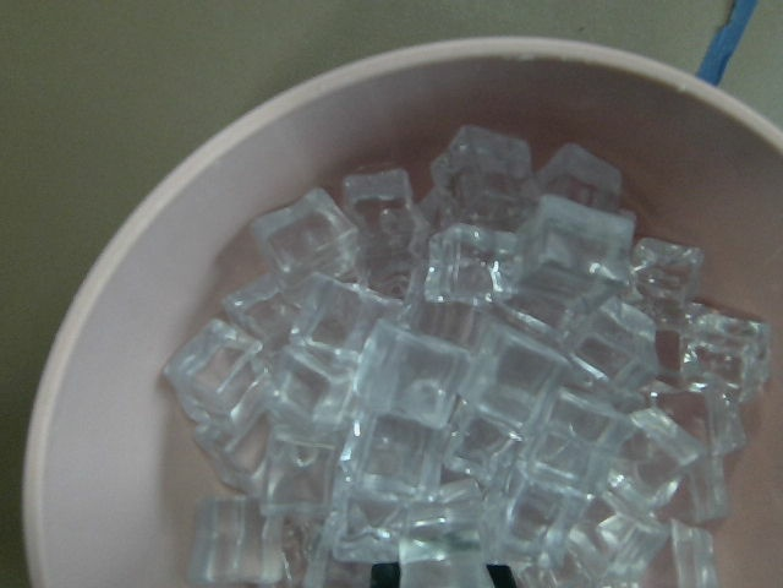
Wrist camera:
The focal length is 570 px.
The real width of the ice located at (x=306, y=238) is roughly 2.6 cm.
